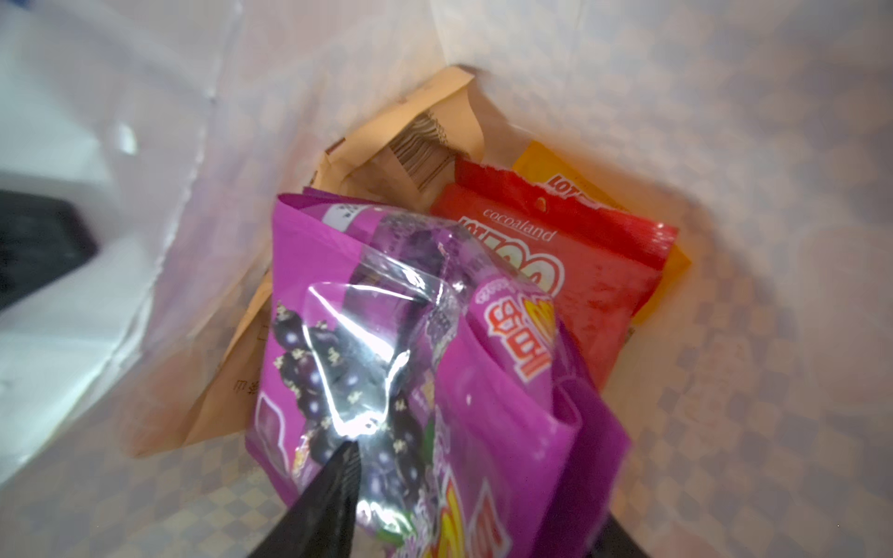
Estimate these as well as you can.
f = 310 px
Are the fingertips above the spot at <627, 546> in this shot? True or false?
True.
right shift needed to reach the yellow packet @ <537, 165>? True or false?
true
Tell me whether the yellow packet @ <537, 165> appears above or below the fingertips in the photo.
The yellow packet @ <537, 165> appears above the fingertips in the photo.
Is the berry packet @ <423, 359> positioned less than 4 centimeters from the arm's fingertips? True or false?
true
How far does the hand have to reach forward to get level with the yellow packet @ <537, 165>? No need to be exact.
Something like 17 centimeters.
